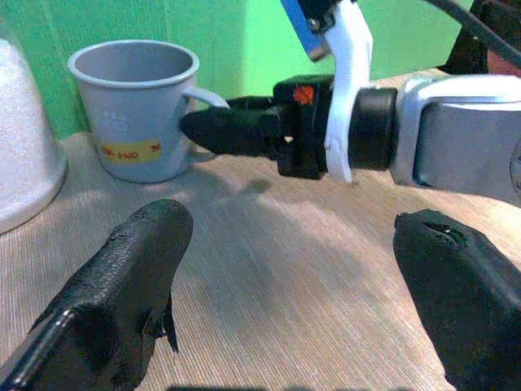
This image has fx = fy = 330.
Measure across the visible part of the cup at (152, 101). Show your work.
Physical size ≈ 10.3 cm
Endpoints: (132, 40), (178, 175)
Apparent size = √((178 − 132)² + (175 − 40)²) = 143 px
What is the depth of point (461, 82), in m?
0.150
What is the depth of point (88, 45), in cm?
24.3
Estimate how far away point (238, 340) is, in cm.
17.3
